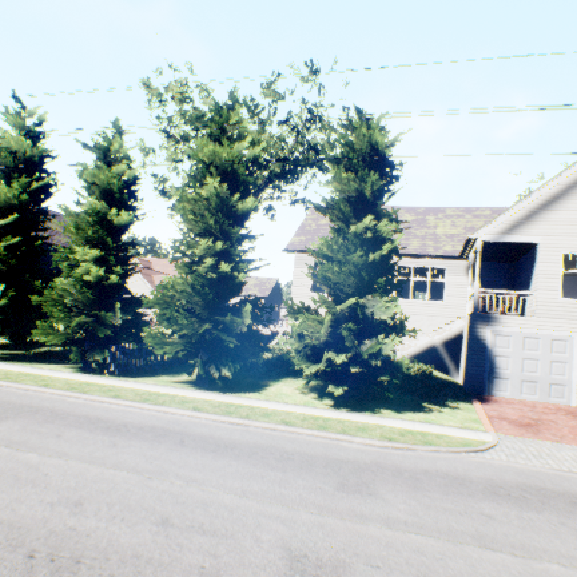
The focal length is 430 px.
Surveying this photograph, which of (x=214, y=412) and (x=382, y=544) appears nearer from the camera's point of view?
(x=382, y=544)

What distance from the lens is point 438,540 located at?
17.8ft

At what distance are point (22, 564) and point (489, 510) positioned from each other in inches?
246

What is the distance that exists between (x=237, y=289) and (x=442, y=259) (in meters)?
13.1

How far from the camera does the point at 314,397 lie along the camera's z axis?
15.3 m

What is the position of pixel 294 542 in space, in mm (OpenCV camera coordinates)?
(80, 3072, 5093)

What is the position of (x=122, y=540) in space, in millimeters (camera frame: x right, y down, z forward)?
(-1869, 2846, 4839)

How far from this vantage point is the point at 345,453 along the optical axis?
30.1 ft

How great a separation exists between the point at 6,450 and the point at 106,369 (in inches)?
426

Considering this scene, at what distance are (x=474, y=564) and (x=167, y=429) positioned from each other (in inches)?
280

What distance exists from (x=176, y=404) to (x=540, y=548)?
31.6 ft

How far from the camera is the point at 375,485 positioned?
24.0 ft

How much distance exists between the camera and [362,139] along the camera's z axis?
14.9 m

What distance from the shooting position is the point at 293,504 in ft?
20.4

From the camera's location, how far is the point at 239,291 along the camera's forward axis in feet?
55.4

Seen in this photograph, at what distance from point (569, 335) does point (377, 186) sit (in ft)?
34.2

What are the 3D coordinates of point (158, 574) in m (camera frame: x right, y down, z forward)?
(-1.29, 2.86, 4.25)

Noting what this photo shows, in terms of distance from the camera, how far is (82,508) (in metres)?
5.56

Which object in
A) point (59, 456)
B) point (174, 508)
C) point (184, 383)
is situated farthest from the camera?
point (184, 383)

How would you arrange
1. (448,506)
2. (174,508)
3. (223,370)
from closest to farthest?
(174,508) < (448,506) < (223,370)

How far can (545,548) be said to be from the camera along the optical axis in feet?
17.7

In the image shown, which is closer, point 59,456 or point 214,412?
point 59,456

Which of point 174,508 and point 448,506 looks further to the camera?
point 448,506
